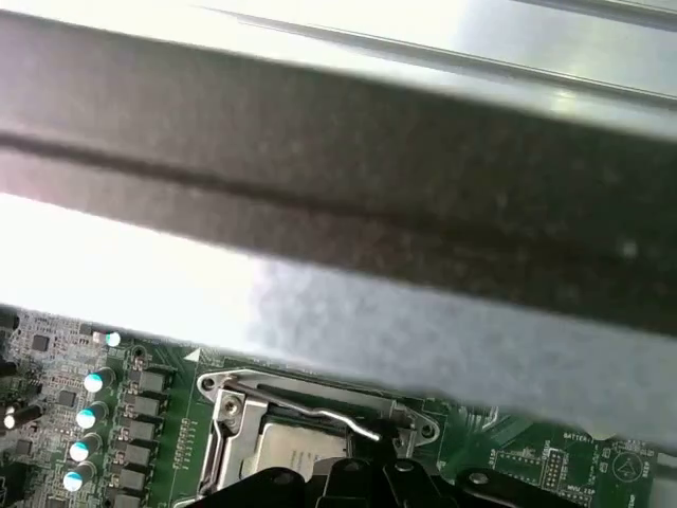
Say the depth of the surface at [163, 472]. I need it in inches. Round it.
7in
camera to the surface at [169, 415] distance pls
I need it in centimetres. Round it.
18cm
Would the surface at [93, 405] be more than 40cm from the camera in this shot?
No
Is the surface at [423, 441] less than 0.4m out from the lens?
Yes
